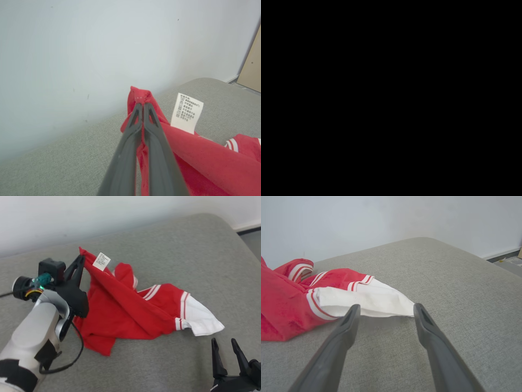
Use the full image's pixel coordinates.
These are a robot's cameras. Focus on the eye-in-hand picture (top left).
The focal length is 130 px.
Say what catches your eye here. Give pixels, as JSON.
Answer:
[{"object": "red cloth", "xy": [212, 168]}]

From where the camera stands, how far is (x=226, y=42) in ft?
2.426

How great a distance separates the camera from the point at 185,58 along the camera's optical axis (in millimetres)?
614

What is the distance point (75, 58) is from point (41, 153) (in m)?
0.248

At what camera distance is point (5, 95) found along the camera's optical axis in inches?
13.07

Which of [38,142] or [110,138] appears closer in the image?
[110,138]

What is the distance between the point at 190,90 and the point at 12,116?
55.5 cm

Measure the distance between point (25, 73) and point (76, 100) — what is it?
0.146m

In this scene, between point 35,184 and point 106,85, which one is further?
point 106,85

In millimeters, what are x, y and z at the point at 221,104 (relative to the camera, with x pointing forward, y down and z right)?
(392, 19, 290)

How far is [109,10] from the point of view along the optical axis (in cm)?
36.7

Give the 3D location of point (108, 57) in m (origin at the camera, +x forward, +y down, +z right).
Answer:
(0.425, -0.125, -0.069)

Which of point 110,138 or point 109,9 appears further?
point 109,9

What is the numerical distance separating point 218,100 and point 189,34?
0.323 metres

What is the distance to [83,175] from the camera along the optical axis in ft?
0.681

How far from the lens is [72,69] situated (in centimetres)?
38.8

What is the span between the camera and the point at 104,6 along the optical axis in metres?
0.358

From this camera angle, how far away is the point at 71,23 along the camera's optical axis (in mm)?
338
